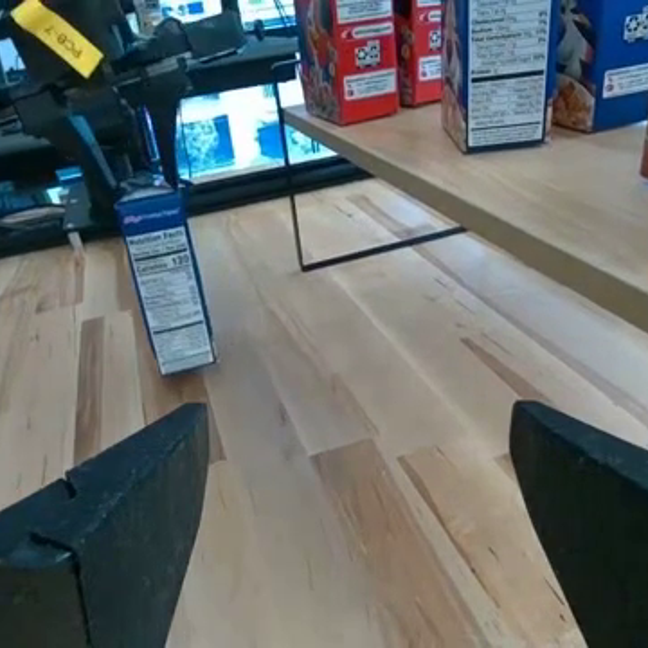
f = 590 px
Input: which direction does the blue cereal box located at x=150, y=209 need to be dragged to reach the red cardboard mini cereal box located at x=346, y=26, right or left?
Output: right
Input: For the gripper to reach the red cardboard mini cereal box located at x=346, y=26, is the correct image-space direction down or up?
Output: up
